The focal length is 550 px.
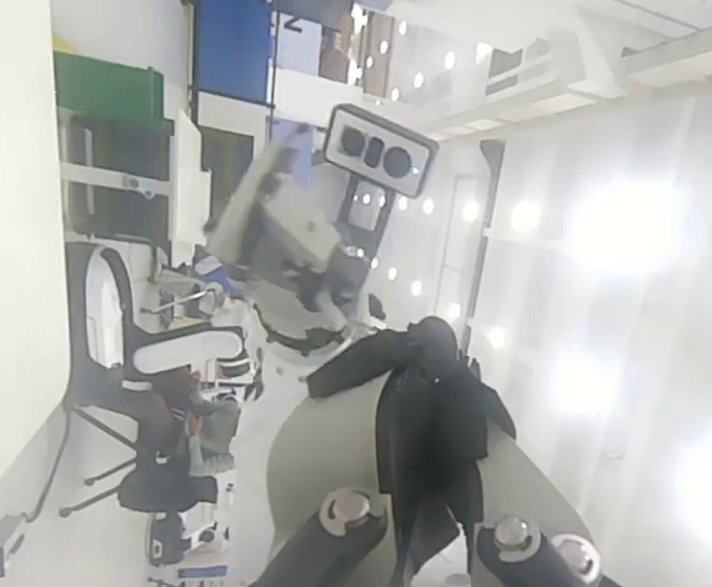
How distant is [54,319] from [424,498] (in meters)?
0.666

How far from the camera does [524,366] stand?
5.302m

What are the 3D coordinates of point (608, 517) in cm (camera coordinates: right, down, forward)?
(195.5, 173.4, 380.0)

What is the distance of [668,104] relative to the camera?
12.305ft

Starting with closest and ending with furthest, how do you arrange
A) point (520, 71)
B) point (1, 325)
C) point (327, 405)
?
point (327, 405) < point (1, 325) < point (520, 71)

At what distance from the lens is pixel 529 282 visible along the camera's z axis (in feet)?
17.792

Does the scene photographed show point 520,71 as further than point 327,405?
Yes

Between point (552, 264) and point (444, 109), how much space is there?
2.447 meters

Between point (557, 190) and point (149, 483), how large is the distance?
13.532 feet

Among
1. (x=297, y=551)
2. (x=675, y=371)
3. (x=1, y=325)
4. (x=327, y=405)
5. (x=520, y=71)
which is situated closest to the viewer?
(x=297, y=551)

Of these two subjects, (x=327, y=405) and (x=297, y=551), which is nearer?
(x=297, y=551)

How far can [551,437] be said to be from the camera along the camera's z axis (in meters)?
4.629

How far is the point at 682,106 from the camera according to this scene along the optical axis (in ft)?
11.912

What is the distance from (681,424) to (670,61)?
2155mm

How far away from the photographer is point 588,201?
14.829 feet

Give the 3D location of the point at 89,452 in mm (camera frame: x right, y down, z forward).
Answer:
(-1409, 910, 3197)

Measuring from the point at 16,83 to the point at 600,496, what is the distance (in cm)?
434.0

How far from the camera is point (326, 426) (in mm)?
125

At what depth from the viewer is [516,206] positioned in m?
5.842

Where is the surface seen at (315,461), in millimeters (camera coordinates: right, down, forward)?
(-8, 37, 118)

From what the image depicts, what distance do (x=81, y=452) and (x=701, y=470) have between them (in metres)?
3.486

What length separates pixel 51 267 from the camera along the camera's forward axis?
68.2 centimetres
